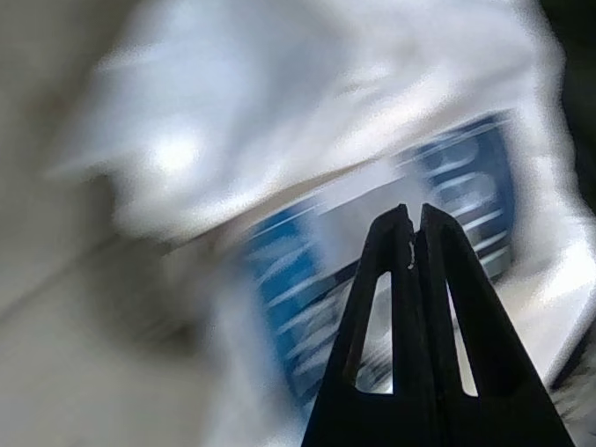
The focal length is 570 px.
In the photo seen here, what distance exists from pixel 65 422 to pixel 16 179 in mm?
253

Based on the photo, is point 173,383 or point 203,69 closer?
point 203,69

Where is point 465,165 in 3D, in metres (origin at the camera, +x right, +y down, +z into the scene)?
(0.076, -0.026, 0.251)

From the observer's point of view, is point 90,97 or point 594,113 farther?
point 90,97

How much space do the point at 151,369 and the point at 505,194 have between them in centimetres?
49.3

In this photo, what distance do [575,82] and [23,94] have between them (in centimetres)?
50.4

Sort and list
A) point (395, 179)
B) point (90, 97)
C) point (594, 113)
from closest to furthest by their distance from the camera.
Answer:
point (395, 179), point (594, 113), point (90, 97)

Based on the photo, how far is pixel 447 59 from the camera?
0.262m

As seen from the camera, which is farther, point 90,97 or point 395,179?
point 90,97

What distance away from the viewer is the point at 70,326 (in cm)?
61.4

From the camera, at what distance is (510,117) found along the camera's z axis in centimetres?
25.8

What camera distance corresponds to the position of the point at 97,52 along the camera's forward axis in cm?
61.2

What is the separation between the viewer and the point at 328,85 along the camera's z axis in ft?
0.840

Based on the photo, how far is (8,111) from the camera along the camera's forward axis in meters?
0.590

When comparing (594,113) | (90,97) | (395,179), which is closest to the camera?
(395,179)

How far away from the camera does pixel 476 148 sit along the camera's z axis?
0.253m

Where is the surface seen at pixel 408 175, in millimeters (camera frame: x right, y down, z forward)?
(50, -21, 250)

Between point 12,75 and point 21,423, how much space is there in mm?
346

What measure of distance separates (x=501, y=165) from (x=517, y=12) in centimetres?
8.1

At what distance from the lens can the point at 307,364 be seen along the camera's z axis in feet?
0.822

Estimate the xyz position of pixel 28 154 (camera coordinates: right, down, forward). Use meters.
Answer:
(-0.261, -0.067, 0.597)

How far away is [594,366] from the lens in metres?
0.395

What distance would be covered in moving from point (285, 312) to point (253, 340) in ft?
0.071
